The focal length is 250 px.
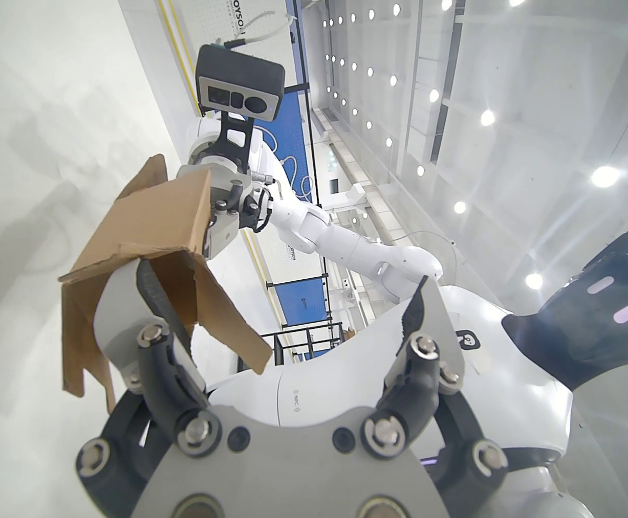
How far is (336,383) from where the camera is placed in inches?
17.24

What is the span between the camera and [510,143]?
336.7cm

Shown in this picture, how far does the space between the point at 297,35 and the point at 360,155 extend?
4622 mm

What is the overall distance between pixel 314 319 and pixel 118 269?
4.532 metres

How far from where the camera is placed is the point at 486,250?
413.6cm

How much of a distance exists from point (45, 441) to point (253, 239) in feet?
12.003

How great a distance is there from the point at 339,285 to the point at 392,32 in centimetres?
496.8

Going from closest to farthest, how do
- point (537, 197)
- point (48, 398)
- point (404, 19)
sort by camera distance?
point (48, 398) → point (537, 197) → point (404, 19)

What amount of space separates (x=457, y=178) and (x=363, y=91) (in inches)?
130.73

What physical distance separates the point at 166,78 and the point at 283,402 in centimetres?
260.1

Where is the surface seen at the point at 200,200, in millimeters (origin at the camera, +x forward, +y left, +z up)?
(142, 68, 35)

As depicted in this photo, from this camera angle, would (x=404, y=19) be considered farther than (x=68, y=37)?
Yes

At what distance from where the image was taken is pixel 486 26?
122.65 inches

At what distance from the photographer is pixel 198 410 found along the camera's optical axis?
6.1 centimetres

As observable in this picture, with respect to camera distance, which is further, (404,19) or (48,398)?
(404,19)

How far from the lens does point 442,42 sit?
375.7cm

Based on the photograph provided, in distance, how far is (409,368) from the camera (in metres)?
0.078

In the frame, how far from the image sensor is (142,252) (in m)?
0.101

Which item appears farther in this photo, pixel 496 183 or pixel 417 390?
pixel 496 183

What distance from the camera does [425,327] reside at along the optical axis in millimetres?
94

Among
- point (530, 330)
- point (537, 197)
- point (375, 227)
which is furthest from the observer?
point (375, 227)

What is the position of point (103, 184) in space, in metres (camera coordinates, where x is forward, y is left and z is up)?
(0.308, 0.290, 0.103)

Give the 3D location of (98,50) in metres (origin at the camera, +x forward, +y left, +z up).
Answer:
(0.319, 0.321, 0.315)
